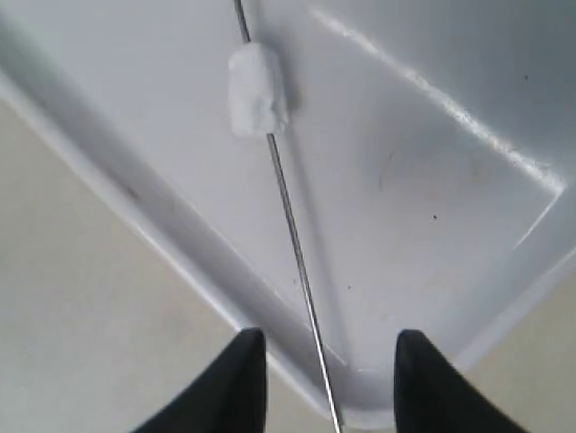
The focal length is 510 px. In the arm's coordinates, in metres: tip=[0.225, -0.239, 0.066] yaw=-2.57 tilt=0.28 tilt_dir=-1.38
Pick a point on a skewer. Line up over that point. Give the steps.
Skewer: pixel (298, 253)
Where the gripper would land: (311, 296)
Offset right in the picture ~ -0.005 m
Offset up in the picture ~ 0.016 m
Picture right, in the arm's axes = (cos(yaw), sin(yaw)) = (cos(-2.57), sin(-2.57)) = (-0.841, -0.541)
Picture up, in the arm's axes = (-sin(yaw), cos(yaw)) = (0.541, -0.841)
Move = offset right * picture right + offset up * picture up = -0.005 * (-0.841, -0.541) + 0.016 * (0.541, -0.841) = (0.013, -0.011) m
New position = tip + move = (0.225, -0.239) + (0.013, -0.011) = (0.238, -0.250) m
Length of the move = sqrt(0.013**2 + (-0.011)**2) = 0.017 m
Already lined up (within 0.02 m)? 0.017 < 0.02, so yes
